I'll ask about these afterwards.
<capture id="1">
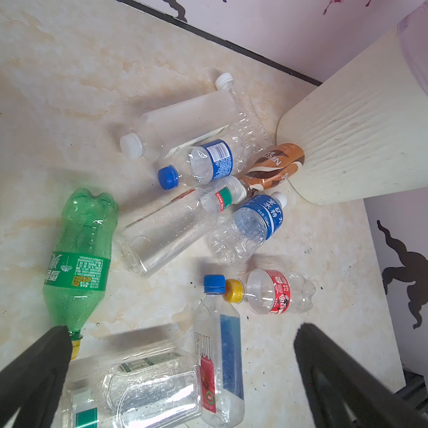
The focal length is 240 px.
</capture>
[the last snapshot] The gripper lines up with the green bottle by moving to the left.
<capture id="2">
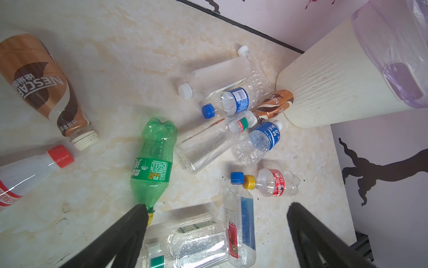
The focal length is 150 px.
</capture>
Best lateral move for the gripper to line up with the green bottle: left.
